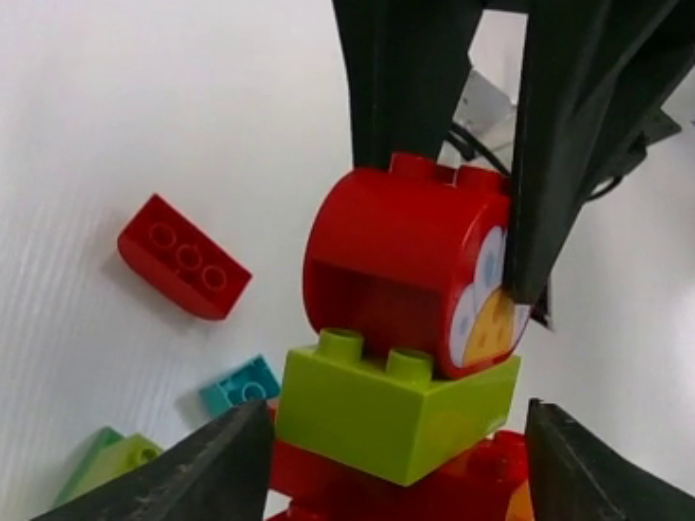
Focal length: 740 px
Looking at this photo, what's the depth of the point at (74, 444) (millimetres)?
Somewhere near 331mm.
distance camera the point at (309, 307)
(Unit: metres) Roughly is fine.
The camera is 0.15m from the point at (309, 307).
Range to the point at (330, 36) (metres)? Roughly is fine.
Its depth is about 0.54m.
